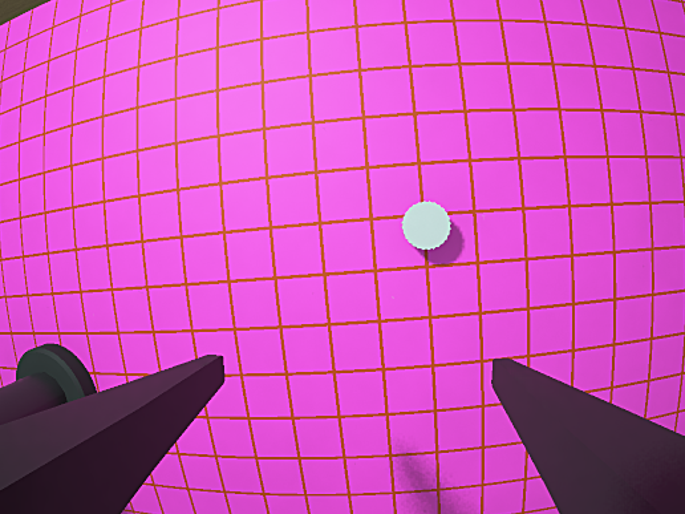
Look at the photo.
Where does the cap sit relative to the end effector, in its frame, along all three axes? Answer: 3.6 cm to the right, 5.3 cm up, 11.5 cm forward
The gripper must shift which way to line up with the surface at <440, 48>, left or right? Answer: right
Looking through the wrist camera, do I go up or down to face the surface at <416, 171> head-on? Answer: up
